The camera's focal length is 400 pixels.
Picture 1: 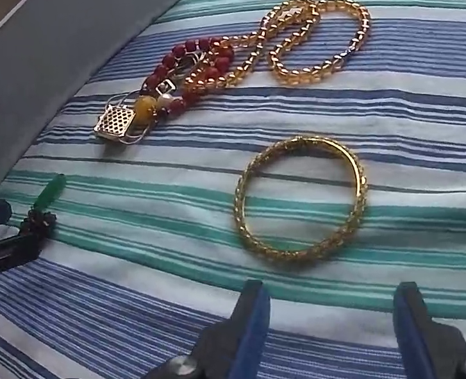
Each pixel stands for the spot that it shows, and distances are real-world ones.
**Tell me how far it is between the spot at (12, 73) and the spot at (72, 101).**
About 6.3 centimeters.

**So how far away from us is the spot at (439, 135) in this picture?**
About 17.7 centimeters.

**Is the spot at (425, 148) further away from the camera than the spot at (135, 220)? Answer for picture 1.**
No.

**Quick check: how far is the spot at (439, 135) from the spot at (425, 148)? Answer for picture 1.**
About 1.1 centimeters.

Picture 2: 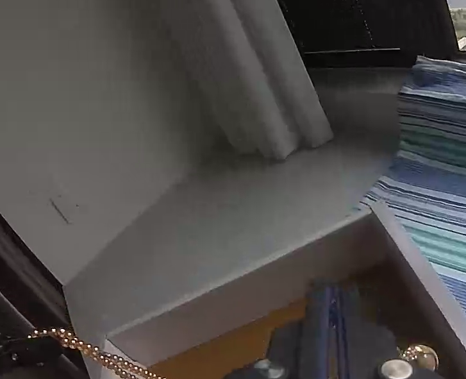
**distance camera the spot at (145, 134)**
About 108.9 centimeters.

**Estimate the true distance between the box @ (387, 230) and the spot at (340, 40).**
About 63.0 centimeters.

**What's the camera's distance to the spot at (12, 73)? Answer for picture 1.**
About 28.5 centimeters.

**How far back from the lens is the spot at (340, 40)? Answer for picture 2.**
About 91.7 centimeters.

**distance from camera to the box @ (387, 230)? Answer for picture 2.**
About 46.1 centimeters.

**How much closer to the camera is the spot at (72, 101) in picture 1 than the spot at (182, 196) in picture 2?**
75.7 centimeters.

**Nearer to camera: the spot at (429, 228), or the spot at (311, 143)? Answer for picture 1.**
The spot at (429, 228).

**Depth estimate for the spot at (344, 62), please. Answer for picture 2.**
About 93.6 centimeters.

